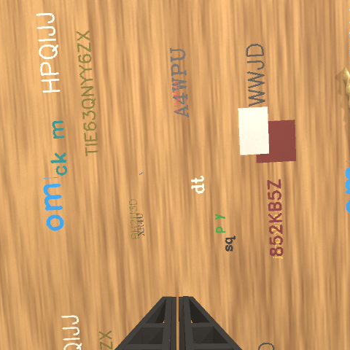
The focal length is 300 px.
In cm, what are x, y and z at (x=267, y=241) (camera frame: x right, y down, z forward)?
(5.8, 4.2, 18.7)

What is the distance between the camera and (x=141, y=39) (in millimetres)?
180

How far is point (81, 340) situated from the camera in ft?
0.63

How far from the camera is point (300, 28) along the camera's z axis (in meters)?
0.18

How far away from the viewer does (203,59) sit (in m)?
0.18

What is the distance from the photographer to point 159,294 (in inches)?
7.48

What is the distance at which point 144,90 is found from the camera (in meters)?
0.18

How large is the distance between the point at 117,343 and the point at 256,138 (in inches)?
6.15

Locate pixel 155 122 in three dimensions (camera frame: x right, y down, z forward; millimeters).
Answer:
(-12, -32, 183)

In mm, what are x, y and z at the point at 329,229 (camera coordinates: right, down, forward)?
(97, 34, 186)

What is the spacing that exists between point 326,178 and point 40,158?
0.18 meters

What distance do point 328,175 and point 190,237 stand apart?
3.67 inches

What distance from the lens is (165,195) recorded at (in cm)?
18.6

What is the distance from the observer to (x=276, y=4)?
6.98 inches

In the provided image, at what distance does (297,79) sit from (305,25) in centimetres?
3.2

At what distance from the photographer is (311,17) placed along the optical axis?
0.18m
